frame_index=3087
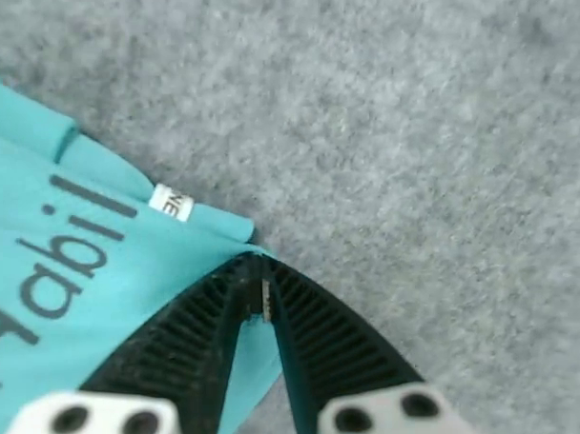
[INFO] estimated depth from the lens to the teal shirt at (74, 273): 4.7 inches
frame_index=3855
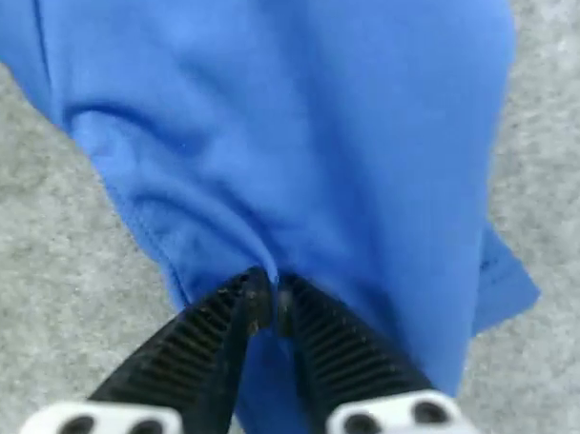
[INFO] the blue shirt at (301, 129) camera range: 5.0 inches
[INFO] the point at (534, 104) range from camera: 4.9 inches
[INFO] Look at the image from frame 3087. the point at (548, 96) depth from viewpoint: 5.1 inches
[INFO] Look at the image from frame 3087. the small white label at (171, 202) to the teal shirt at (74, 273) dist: 1.3 inches
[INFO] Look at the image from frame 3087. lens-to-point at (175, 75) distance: 4.6 inches
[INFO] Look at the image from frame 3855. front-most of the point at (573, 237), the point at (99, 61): the point at (99, 61)
